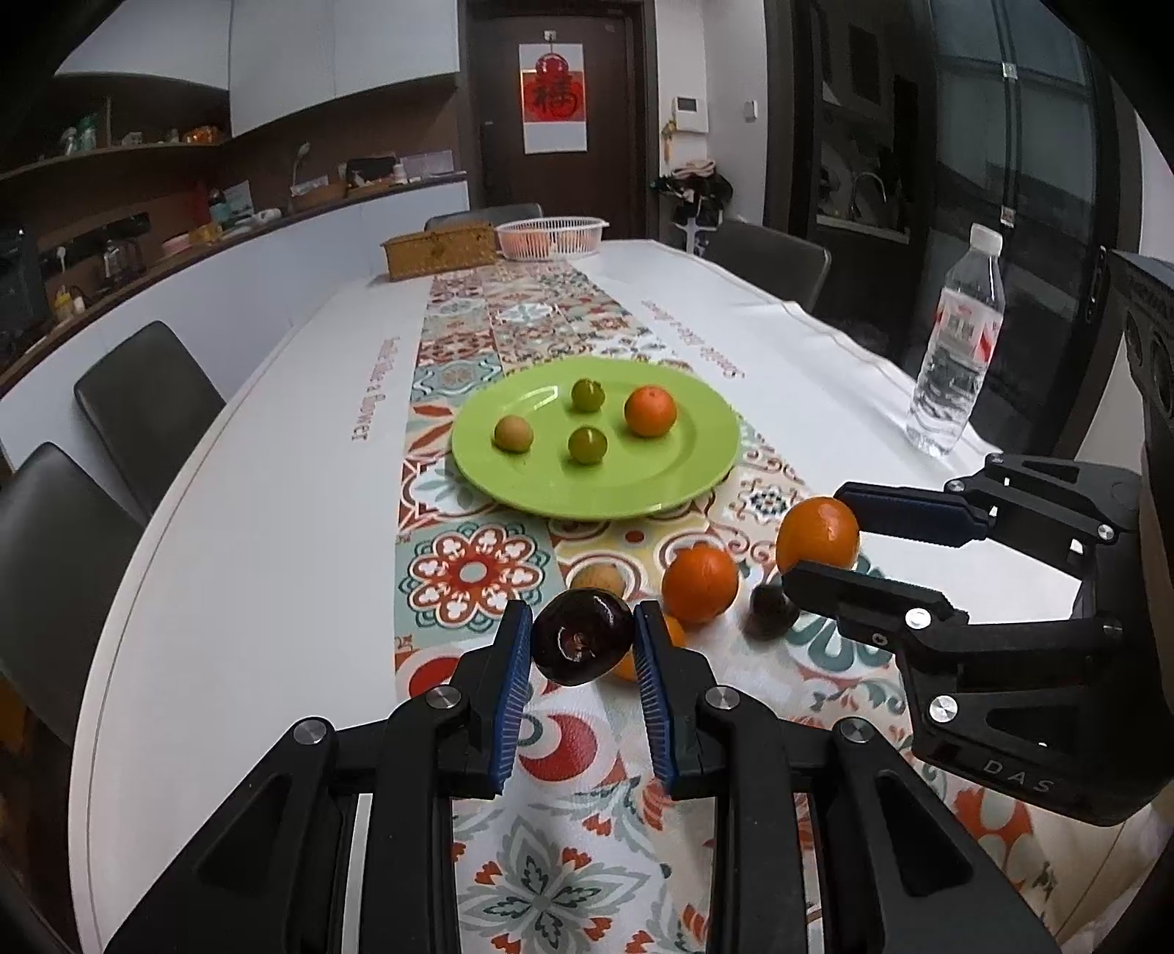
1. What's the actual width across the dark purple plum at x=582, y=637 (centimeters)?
~2.9 centimeters
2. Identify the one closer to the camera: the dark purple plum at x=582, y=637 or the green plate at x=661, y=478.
The dark purple plum
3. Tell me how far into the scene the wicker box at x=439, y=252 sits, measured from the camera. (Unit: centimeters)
~86.3 centimeters
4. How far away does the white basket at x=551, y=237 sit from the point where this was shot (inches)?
~34.7 inches
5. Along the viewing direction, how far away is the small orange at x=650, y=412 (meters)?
~0.328 meters
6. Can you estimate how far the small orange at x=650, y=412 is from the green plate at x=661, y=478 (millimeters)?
~60 millimeters
